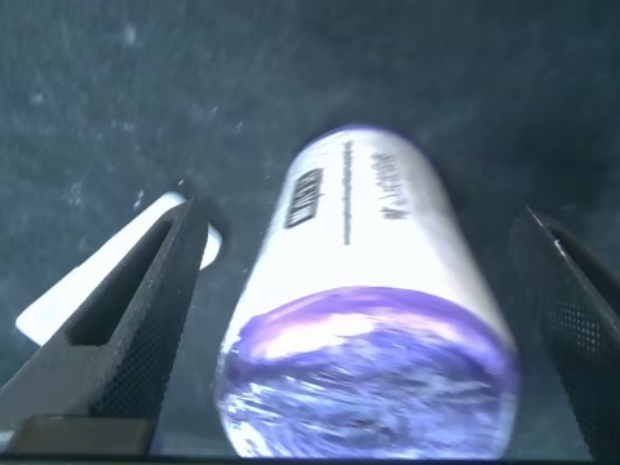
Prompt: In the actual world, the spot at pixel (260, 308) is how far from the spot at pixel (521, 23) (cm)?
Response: approximately 13.1 centimetres

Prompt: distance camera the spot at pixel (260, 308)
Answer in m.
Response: approximately 0.082 metres

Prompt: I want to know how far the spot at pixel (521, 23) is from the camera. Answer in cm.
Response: approximately 13.9 centimetres

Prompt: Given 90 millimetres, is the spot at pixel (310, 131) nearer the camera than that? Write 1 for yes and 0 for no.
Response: 0

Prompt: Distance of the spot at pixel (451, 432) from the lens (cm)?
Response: approximately 8.0 centimetres

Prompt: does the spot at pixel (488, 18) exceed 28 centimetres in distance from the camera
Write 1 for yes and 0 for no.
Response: 0

